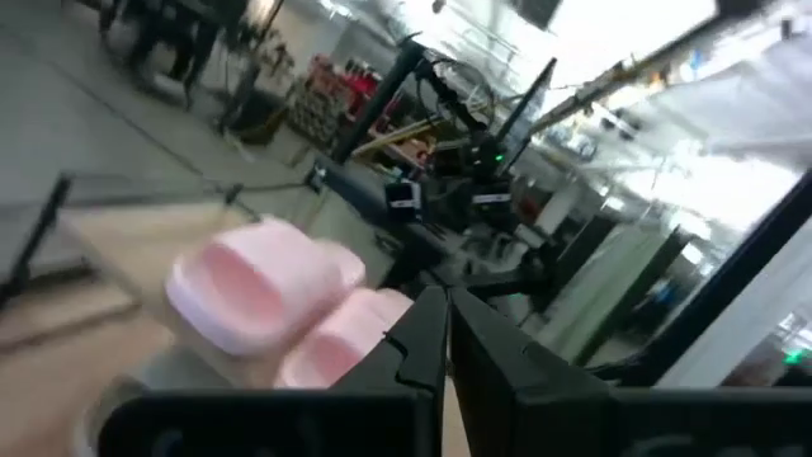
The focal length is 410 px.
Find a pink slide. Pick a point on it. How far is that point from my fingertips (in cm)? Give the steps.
Where the fingertips would meet: at (447, 304), depth ≈ 11.0 cm
Pink slide: at (258, 286), depth ≈ 36.0 cm
Forward = object depth − fingertip depth = 36.0 − 11.0 = 25.0 cm
Right of the fingertips ≈ -14.3 cm
Down from the fingertips ≈ 2.8 cm
Straight-line distance = √(forward² + right² + down²) = √(25.0² + (-14.3)² + 2.8²) = 28.9 cm
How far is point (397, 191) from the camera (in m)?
0.610
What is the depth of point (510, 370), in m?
0.063
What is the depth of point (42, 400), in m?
0.325
